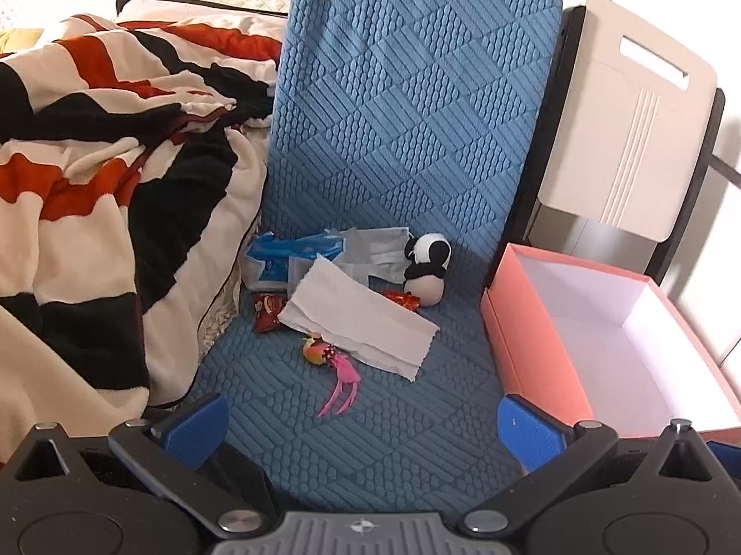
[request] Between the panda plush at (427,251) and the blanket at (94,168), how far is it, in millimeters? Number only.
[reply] 441
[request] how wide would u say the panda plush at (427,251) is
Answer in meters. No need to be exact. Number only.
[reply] 0.06
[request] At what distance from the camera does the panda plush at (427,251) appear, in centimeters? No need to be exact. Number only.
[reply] 57
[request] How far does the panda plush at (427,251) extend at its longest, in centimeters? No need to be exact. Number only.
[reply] 10
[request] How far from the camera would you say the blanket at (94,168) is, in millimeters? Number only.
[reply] 369
